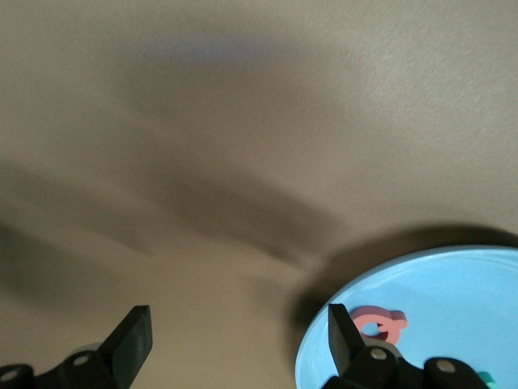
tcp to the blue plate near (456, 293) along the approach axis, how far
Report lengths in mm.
around 25 millimetres
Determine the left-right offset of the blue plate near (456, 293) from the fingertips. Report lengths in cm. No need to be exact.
13 centimetres to the right
